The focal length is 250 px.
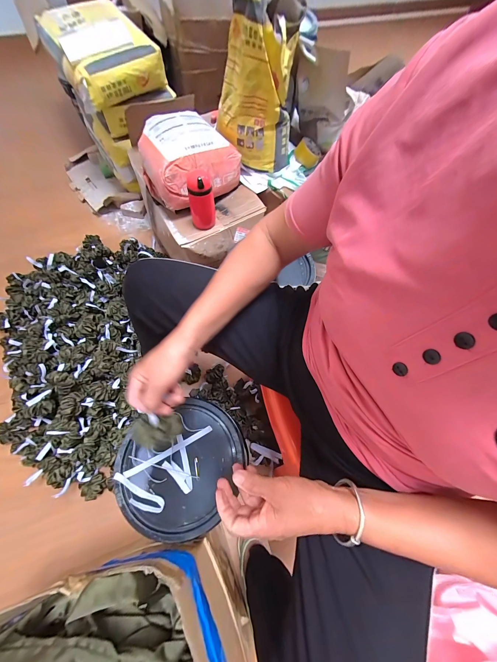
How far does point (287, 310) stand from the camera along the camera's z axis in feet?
1.451

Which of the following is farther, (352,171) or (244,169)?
(244,169)

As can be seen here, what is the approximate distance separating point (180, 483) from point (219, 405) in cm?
28.8

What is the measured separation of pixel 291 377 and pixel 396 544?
237 millimetres

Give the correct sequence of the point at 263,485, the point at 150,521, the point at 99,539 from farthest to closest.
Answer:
the point at 99,539 → the point at 150,521 → the point at 263,485

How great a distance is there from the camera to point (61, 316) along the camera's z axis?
740mm

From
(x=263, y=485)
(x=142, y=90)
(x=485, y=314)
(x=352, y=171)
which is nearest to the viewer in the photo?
(x=485, y=314)

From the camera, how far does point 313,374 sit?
0.337 meters

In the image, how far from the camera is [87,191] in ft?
3.870

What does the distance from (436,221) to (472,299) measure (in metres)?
0.062

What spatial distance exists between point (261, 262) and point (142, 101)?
0.891 meters

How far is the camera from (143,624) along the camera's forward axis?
0.386m

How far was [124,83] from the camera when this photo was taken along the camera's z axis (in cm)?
78.3

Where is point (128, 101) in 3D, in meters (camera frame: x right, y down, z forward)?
(-0.399, -0.763, 0.825)

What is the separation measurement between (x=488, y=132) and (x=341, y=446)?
35.9 cm

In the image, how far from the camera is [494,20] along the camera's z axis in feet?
0.480

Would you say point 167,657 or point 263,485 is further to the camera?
point 167,657

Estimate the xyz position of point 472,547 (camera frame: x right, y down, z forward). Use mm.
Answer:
(214, 208, 238)

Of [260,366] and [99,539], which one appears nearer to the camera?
[260,366]

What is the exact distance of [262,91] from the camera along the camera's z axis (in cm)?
65.0

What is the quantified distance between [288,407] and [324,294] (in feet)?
0.963

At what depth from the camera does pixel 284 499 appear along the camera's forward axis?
0.867 ft

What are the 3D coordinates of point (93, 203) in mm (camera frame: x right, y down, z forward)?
(-705, -581, 1128)
